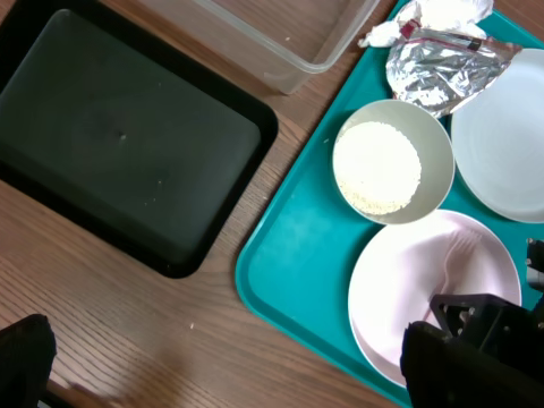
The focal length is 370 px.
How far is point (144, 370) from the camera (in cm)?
37.1
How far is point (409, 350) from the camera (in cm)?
9.3
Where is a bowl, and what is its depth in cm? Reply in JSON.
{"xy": [398, 113], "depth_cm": 36.3}
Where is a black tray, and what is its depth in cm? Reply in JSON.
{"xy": [85, 112], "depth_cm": 37.1}
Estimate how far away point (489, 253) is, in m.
0.385
